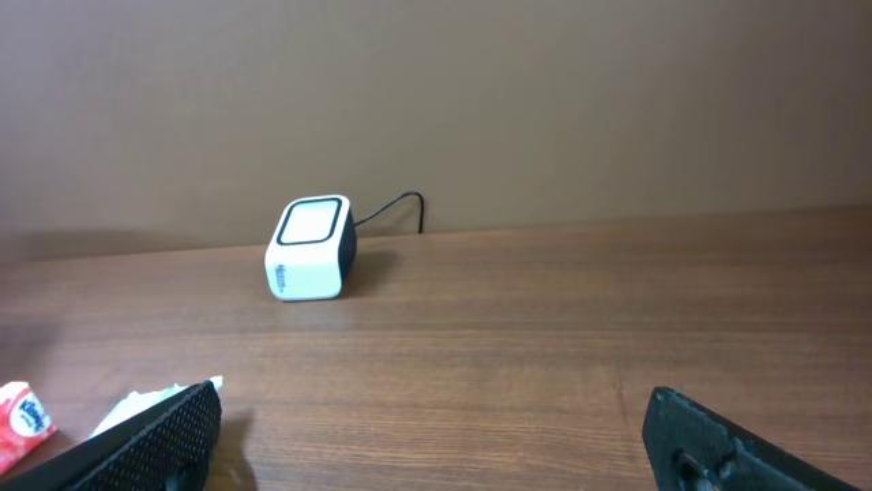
**Right or left: which way to slide the gripper toward the white barcode scanner near x=314, y=246?
a. right
b. left**
b. left

**If the end effector travels 7.5 cm straight along where it's pointed, does it stop short of the long red packet near x=25, y=422?
a. Yes
b. No**
a. Yes

**need to line up on the long red packet near x=25, y=422, how much each way
a. 32 cm to the left, then 20 cm down
b. 32 cm to the left, then 20 cm up
c. 32 cm to the right, then 20 cm down
d. 32 cm to the right, then 20 cm up**
a. 32 cm to the left, then 20 cm down

**how far forward along the approach axis is the white barcode scanner near x=314, y=246 relative to the finger tips
a. 38 cm
b. 68 cm**
a. 38 cm

